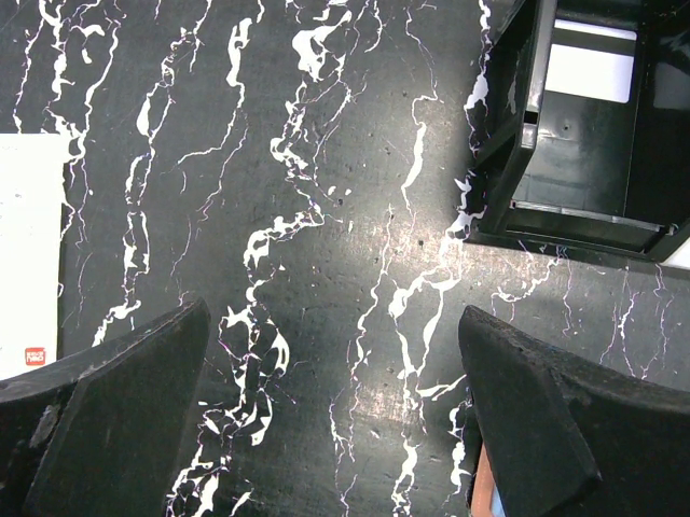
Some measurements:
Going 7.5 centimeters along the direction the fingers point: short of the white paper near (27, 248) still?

Yes

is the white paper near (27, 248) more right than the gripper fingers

No

